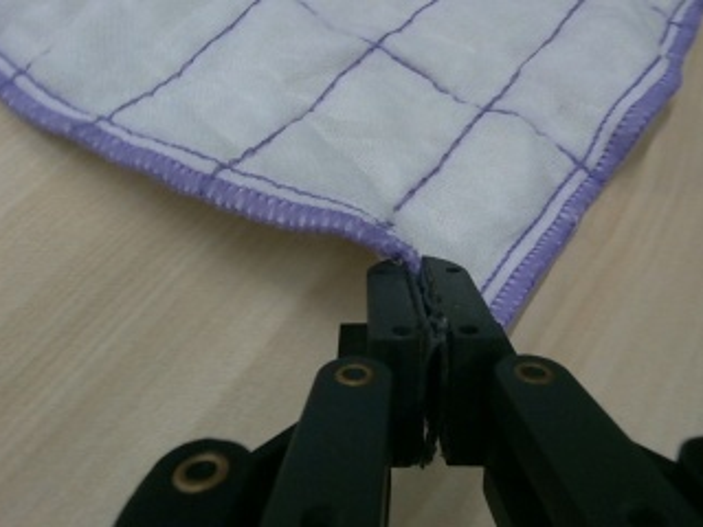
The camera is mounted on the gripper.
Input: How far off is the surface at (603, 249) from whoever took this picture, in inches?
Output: 5.0
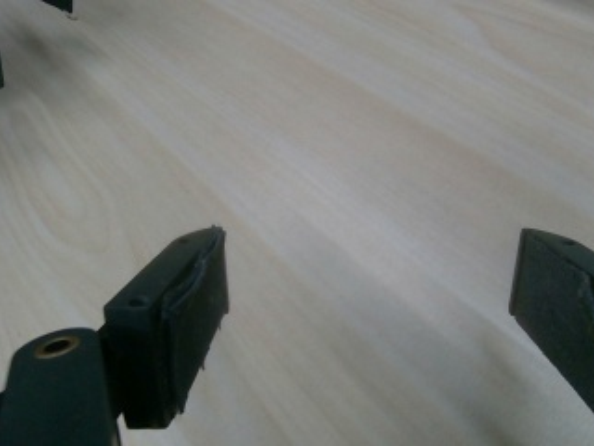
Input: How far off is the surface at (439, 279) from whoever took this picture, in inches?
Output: 5.1
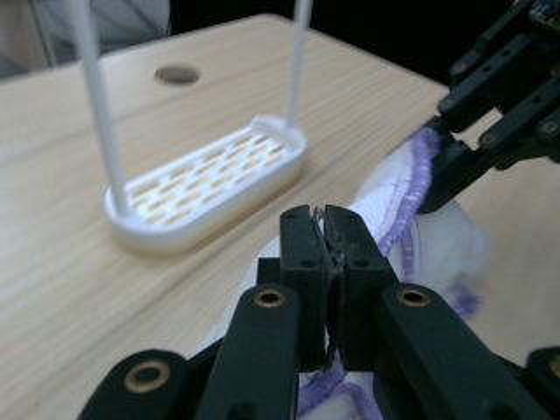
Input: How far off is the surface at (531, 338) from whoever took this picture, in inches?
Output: 9.2
